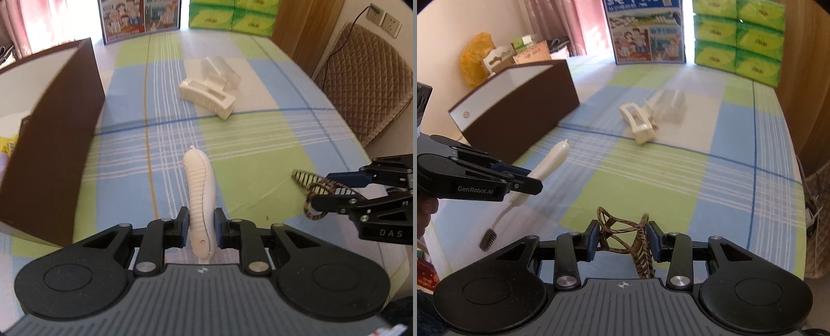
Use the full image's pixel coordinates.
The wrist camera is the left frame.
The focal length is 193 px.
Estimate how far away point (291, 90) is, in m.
0.344
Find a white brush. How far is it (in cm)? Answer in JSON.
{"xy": [200, 196], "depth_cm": 14.1}
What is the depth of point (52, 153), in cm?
14.2
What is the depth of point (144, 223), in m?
0.190
